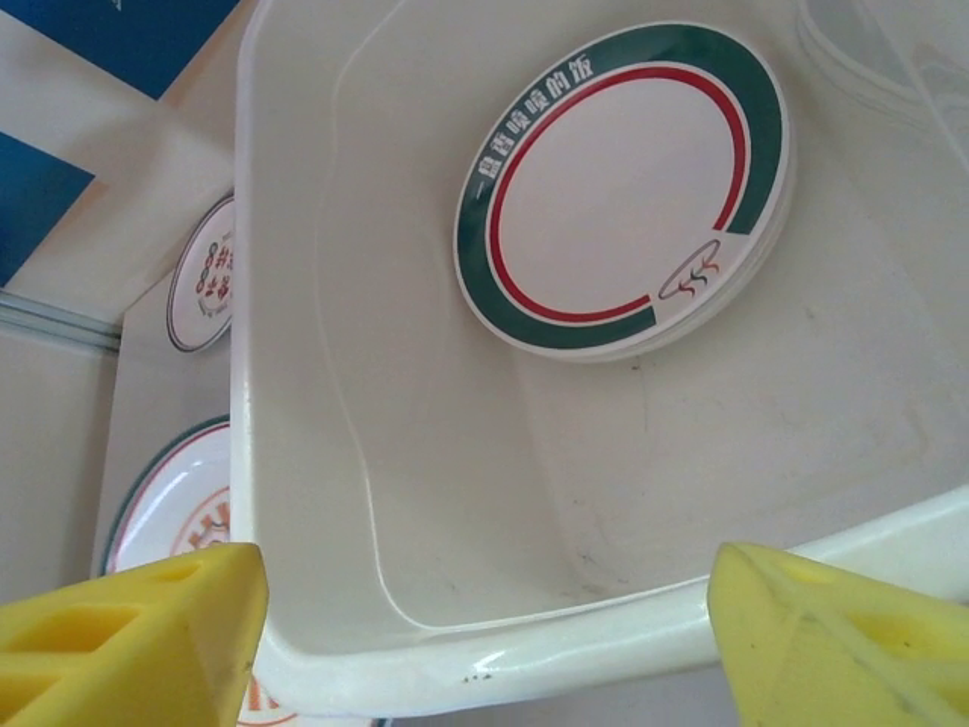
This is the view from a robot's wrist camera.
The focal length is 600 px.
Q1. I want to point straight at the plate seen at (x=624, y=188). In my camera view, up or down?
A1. Up.

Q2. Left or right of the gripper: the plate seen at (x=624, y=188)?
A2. Right.

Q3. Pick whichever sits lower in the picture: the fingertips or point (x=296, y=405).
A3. The fingertips.

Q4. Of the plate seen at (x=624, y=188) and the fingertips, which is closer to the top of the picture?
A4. The plate seen at (x=624, y=188).

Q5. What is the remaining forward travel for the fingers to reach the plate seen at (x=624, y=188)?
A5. 24.7 cm.

